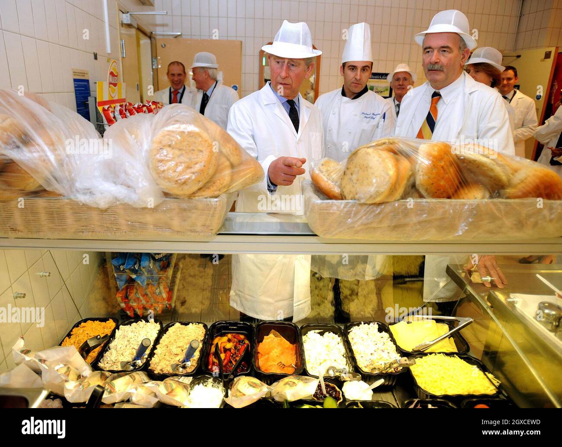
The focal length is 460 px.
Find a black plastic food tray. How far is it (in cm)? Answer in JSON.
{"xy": [453, 396], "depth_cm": 144.2}
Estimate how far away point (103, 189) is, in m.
1.062
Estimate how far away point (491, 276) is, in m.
1.583
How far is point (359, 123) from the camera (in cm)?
269.9
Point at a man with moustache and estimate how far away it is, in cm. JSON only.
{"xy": [451, 122], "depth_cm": 195.0}
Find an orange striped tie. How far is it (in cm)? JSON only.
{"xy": [430, 118], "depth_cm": 203.0}
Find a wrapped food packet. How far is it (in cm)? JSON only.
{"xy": [185, 152], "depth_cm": 104.9}
